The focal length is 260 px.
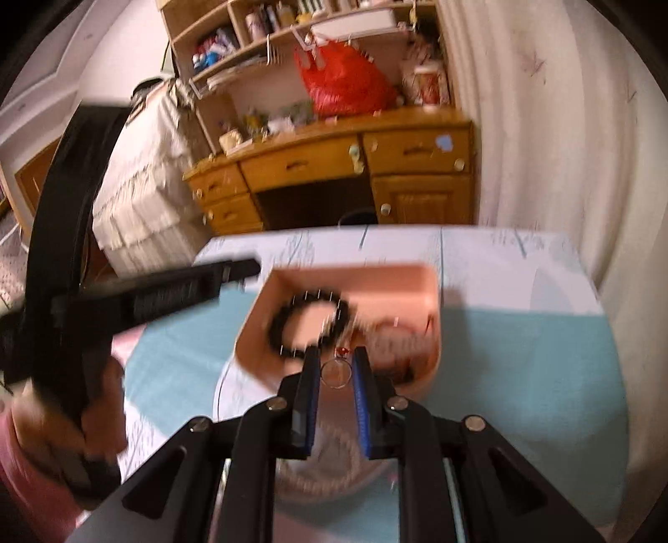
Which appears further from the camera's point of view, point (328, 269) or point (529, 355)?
point (328, 269)

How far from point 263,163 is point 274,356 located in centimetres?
82.4

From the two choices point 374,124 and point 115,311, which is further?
point 374,124

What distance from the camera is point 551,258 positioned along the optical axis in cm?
24.1

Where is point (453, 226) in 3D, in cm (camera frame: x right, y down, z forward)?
(41.9, -21.6, 81.7)

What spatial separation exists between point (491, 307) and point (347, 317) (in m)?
0.151

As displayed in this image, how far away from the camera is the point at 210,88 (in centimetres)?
73.7

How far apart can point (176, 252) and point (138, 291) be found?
145.8 centimetres

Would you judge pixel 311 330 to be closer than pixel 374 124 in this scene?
Yes

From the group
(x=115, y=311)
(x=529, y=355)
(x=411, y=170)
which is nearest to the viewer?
(x=115, y=311)

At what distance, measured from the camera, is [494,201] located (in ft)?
1.804

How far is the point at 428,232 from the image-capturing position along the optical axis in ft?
1.094

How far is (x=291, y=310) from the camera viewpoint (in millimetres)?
288

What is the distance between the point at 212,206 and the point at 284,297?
39.82 inches

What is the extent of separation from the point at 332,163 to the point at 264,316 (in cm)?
69.4

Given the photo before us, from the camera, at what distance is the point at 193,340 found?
30.7 cm

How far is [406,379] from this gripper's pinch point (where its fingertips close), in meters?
0.083

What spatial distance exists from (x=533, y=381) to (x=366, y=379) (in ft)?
0.608

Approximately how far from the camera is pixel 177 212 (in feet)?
3.507

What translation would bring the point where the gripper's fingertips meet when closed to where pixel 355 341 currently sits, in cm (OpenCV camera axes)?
(1.8, 1.4, 10.6)

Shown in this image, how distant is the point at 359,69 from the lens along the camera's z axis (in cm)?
63.6

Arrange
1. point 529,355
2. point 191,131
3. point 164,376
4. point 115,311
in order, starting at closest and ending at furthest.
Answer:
point 115,311
point 529,355
point 164,376
point 191,131

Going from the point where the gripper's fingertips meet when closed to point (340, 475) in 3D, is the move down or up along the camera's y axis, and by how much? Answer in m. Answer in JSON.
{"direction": "down", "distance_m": 0.111}

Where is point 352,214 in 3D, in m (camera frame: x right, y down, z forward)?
(0.090, -0.375, 1.277)

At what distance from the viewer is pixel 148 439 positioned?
0.682 feet

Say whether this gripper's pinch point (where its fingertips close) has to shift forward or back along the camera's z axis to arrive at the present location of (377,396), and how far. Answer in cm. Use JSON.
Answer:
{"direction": "back", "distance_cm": 4.9}

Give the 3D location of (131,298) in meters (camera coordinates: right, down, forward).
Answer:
(-0.071, 0.004, 0.068)
